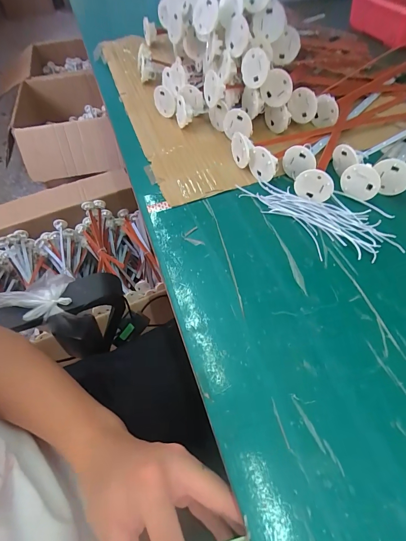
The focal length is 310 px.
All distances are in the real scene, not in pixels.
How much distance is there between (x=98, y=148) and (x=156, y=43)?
751 millimetres

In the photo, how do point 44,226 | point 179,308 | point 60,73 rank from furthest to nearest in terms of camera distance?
1. point 60,73
2. point 44,226
3. point 179,308

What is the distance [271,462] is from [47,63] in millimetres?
1579

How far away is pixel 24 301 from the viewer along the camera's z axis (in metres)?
0.442

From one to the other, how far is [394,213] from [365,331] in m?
0.139

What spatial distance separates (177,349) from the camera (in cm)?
48.8

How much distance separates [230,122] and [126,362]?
1.215 feet

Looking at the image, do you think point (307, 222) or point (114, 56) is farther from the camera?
point (114, 56)

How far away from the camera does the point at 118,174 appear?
1030mm

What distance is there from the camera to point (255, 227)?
0.322 m

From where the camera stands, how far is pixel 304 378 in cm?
23.8

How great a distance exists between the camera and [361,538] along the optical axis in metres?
0.186

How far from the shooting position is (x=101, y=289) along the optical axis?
46.4 cm

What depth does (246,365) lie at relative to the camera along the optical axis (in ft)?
0.807

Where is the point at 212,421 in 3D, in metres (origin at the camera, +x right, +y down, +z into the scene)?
(0.007, 0.109, 0.224)

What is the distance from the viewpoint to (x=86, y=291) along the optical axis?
45.9 cm

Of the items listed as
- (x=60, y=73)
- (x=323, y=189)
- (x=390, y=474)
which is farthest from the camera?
(x=60, y=73)

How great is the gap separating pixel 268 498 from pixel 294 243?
21.0cm

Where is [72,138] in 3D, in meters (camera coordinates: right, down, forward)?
(-0.469, -0.475, 1.114)

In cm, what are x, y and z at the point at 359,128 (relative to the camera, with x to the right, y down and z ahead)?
(19.9, -18.0, 39.3)

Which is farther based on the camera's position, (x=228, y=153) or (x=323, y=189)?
(x=228, y=153)

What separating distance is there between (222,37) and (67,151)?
0.933 meters

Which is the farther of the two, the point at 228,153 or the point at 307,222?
the point at 228,153
